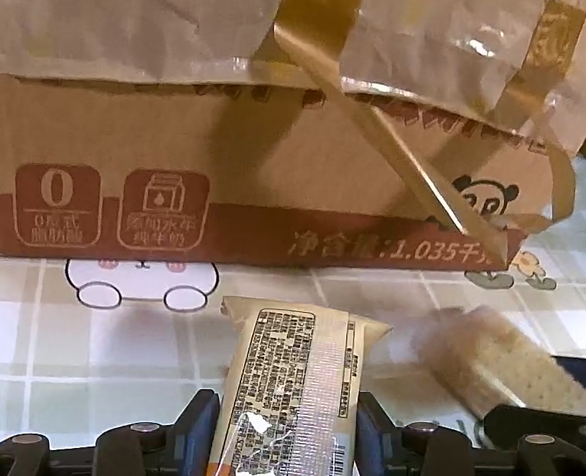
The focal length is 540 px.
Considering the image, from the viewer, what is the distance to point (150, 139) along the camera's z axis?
0.196m

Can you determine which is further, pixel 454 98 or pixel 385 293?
pixel 385 293

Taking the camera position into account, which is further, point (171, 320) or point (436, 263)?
point (436, 263)

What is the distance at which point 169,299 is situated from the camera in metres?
0.228

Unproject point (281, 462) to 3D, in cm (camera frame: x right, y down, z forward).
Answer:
(-0.2, 5.1, 11.5)

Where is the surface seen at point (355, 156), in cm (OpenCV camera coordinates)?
(2.7, -3.5, 22.7)

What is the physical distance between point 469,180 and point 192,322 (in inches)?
5.81

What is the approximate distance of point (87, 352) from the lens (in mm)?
195

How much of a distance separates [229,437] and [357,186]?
5.76 inches

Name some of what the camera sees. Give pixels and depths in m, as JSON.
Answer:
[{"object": "snack bar", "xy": [291, 402], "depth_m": 0.125}]

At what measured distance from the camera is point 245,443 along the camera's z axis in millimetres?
117

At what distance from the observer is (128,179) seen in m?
0.205

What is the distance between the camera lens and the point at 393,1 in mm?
181

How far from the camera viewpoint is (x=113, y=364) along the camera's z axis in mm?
194

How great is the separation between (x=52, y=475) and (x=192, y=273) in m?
0.165

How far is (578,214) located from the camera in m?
0.432

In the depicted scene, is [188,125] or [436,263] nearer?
[188,125]

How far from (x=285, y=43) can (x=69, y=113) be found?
8.1cm
